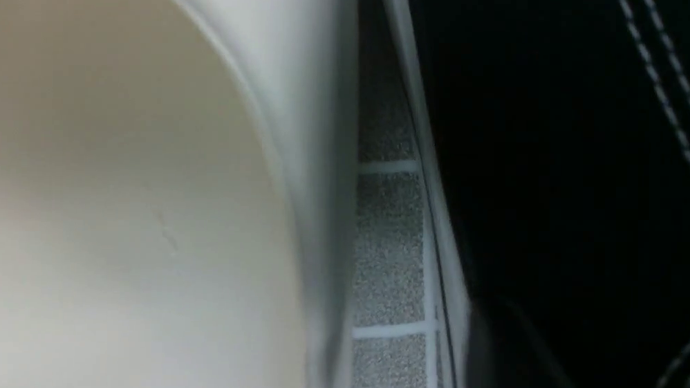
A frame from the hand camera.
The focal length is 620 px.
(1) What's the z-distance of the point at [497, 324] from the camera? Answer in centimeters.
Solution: roughly 10.2 cm
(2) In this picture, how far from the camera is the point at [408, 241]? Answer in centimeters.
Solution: roughly 15.6 cm
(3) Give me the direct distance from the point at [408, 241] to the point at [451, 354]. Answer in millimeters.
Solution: roughly 31 mm
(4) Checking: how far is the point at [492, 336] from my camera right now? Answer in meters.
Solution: roughly 0.099 m
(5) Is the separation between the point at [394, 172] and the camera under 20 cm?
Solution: yes
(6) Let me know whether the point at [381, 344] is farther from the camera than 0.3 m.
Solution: no
